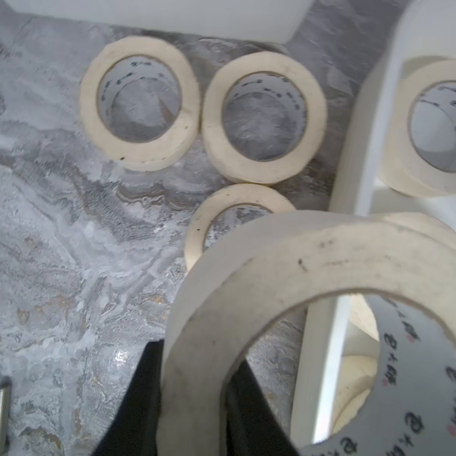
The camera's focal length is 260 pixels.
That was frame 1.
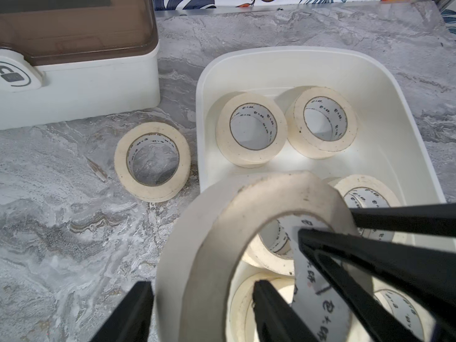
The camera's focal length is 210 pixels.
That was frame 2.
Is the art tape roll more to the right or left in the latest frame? left
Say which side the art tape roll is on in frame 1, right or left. left
